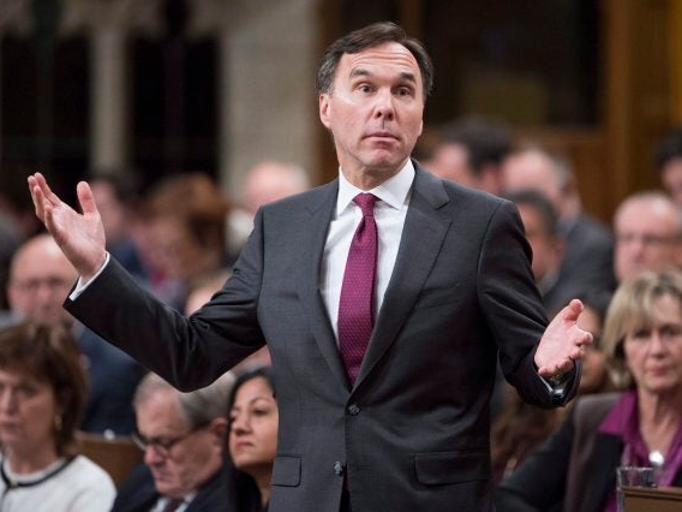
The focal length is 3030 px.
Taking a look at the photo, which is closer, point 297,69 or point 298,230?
point 298,230

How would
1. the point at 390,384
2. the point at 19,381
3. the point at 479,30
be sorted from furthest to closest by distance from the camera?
1. the point at 479,30
2. the point at 19,381
3. the point at 390,384

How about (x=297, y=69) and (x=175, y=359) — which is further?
(x=297, y=69)

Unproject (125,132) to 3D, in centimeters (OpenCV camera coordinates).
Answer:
(-138, -79, 1943)

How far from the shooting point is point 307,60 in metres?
18.8

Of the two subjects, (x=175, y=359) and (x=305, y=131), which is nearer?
(x=175, y=359)

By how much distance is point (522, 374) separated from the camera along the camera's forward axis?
19.6 feet

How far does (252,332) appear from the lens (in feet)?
21.2

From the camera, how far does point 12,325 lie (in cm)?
949

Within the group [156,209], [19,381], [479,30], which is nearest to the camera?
[19,381]

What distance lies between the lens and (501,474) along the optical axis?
9804 mm

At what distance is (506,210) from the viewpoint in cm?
622

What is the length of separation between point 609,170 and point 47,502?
9815mm

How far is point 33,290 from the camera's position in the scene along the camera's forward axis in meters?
11.5

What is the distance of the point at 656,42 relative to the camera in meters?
17.9

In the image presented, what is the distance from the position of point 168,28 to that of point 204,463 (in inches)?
426

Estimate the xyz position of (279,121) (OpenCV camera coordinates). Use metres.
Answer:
(-0.38, -0.83, 18.83)

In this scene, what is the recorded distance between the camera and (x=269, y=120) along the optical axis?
61.8ft

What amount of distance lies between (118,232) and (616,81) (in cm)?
337

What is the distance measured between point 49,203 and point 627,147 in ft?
40.1

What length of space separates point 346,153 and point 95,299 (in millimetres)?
617

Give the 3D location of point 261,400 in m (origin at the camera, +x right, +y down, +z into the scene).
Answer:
(-0.22, 0.39, 8.24)

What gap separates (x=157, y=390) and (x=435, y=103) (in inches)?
397
